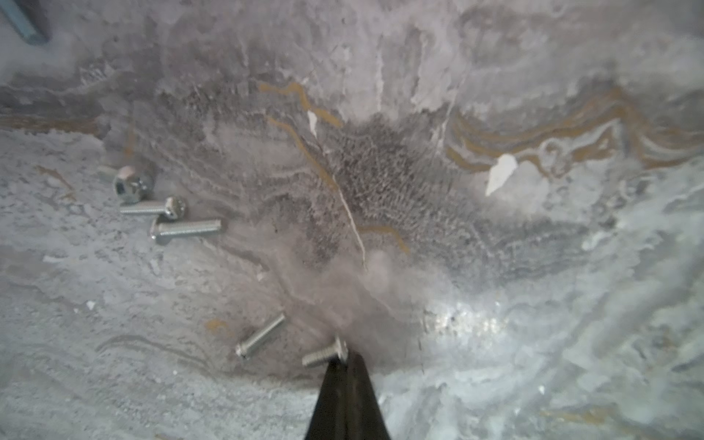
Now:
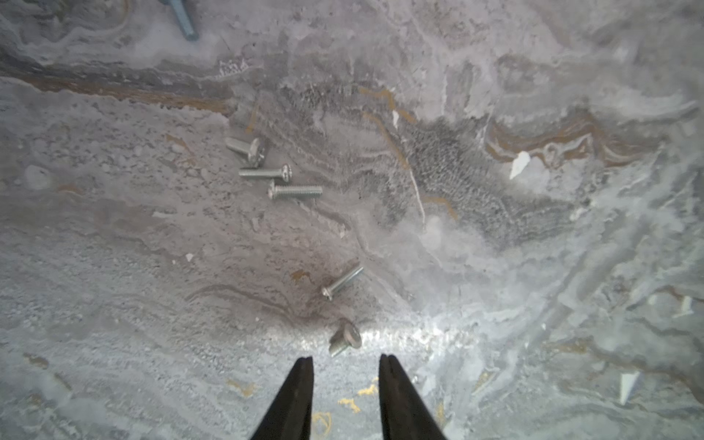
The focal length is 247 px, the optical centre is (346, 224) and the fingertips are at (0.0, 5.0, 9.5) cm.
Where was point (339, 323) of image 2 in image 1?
[269, 380]
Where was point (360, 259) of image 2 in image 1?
[285, 306]
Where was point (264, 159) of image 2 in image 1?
[151, 190]
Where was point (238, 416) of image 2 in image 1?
out of view
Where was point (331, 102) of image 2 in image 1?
[223, 108]
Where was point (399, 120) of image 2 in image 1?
[317, 124]
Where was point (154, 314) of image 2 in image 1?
[67, 365]
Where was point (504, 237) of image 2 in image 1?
[480, 275]
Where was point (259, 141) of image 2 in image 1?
[131, 169]
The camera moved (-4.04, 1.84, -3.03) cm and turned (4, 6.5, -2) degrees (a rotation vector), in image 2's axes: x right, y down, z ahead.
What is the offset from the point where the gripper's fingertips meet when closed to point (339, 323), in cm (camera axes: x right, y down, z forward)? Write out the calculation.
Same point in image 1: (269, 380)
Lens distortion: small
With the camera's turn undone = (269, 380) rotated by (-4, -6.5, 2) degrees = (226, 410)
Disparity in x = 226 - 339 = -113 px
Pixels from centre = 226 - 346 = -120 px
Depth = (focal length * move right - pixels from centre * move ahead) / disparity = (247 * (-4.04) - (-120) * (-3.03)) / (-113) = (-997.88 - 363.6) / (-113) = -1361.48 / (-113) = 12.0 cm
Right of the camera: about -0.3 cm
Down from the camera: about 4.5 cm
From the fingertips = (right, down, depth) - fingertips = (-0.3, 4.5, 12.0) - (0.0, 5.0, 9.5) = (-0.3, -0.5, 2.5) cm
Between the fingers? no
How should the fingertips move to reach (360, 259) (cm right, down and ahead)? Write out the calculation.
Same point in image 1: (285, 306)
Lens distortion: small
With the camera's turn undone = (285, 306) rotated by (-4, -6.5, 2) degrees = (249, 326)
Disparity in x = 249 - 360 = -111 px
Pixels from centre = 249 - 346 = -97 px
Depth = (focal length * move right - pixels from centre * move ahead) / disparity = (247 * (-4.04) - (-97) * (-3.03)) / (-111) = (-997.88 - 293.91) / (-111) = -1291.79 / (-111) = 11.6 cm
Right of the camera = (x - centre x) * depth / focal length = (360 - 346) * 11.6 / 247 = 0.7 cm
Down from the camera = (y - centre y) * depth / focal length = (259 - 224) * 11.6 / 247 = 1.6 cm
From the fingertips = (right, down, depth) - fingertips = (0.7, 1.6, 11.6) - (0.0, 5.0, 9.5) = (0.7, -3.4, 2.1) cm
Between the fingers? no
